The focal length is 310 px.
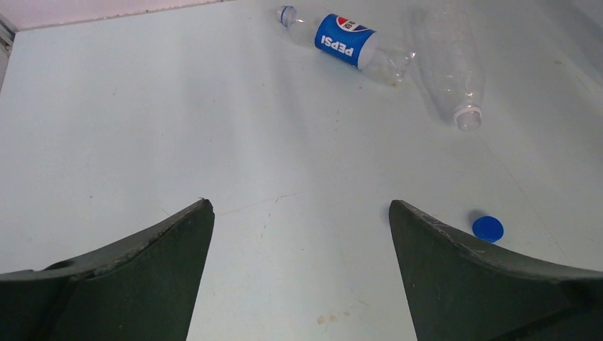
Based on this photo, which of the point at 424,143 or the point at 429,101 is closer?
the point at 424,143

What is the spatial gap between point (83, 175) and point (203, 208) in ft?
1.146

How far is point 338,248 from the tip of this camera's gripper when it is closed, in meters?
0.217

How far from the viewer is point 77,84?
18.05 inches

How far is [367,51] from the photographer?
16.75 inches

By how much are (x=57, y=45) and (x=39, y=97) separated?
110mm

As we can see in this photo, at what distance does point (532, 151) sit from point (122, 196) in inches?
21.20

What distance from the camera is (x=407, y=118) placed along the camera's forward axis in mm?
432

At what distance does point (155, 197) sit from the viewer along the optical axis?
376 mm

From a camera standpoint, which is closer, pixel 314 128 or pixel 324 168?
pixel 324 168

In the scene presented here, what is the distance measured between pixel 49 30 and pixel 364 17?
53.9 cm

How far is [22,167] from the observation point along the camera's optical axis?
1.296 feet

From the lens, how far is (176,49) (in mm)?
494

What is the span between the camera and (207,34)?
1.674ft

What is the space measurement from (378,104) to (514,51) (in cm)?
26.0

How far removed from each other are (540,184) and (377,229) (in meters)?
0.222

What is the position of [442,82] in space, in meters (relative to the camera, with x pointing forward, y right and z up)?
(0.464, 0.212, 0.136)

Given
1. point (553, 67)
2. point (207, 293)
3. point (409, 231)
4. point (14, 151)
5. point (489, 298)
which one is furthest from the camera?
point (553, 67)

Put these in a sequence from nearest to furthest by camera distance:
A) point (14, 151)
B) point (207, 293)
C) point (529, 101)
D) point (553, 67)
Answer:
point (207, 293), point (14, 151), point (529, 101), point (553, 67)

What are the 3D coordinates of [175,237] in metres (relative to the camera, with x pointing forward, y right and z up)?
(0.107, -0.045, -0.023)

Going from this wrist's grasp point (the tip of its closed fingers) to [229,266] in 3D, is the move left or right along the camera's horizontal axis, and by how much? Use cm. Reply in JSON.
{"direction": "left", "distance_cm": 8.0}

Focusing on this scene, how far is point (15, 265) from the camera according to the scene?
13.37 inches

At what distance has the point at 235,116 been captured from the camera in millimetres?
433

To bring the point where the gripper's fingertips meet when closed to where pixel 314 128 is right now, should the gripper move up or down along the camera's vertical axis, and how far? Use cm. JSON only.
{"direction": "up", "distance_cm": 7.6}

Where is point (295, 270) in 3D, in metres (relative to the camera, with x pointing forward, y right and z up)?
(0.339, -0.009, -0.110)

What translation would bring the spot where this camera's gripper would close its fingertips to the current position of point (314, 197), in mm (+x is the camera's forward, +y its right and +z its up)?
(228, 16, -15)

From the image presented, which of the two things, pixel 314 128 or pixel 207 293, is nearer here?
pixel 207 293
